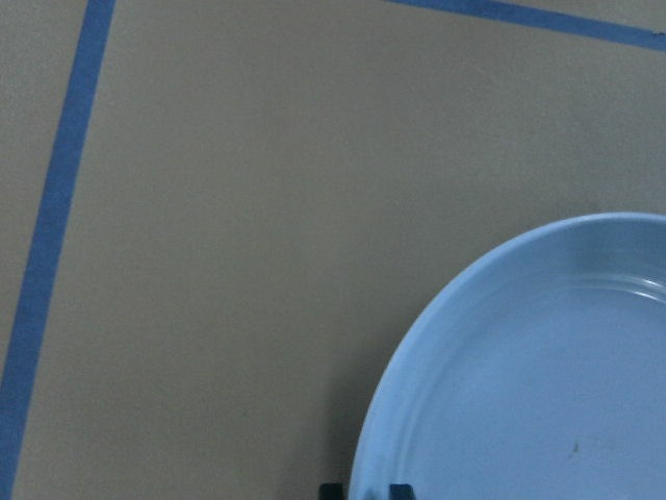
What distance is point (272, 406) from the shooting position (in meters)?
0.166

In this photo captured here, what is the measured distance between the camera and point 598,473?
16.8 centimetres

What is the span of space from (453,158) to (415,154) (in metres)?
0.015

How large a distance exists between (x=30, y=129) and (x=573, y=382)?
0.215m

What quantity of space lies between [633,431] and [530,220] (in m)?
0.085

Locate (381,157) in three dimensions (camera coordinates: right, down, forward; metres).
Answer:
(0.019, -0.037, 0.189)

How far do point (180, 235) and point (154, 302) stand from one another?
2.5cm

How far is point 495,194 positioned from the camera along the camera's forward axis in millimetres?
192

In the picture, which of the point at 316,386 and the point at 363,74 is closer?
the point at 316,386

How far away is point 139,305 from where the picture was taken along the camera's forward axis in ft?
0.545

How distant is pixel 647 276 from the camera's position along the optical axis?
0.179 m

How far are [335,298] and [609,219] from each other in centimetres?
10.0

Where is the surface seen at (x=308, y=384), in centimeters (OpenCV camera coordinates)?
(-0.9, 4.6, 16.9)

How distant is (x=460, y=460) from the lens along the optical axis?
0.163 meters

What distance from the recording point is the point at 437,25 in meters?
0.204

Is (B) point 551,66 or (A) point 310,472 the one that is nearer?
(A) point 310,472

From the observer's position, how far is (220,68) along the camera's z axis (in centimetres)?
18.7

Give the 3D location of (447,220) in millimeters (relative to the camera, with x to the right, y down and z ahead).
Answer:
(44, -13, 187)

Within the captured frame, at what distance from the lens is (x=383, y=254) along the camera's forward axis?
0.181 meters

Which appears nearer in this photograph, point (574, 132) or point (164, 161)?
point (164, 161)

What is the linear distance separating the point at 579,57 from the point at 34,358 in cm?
24.2
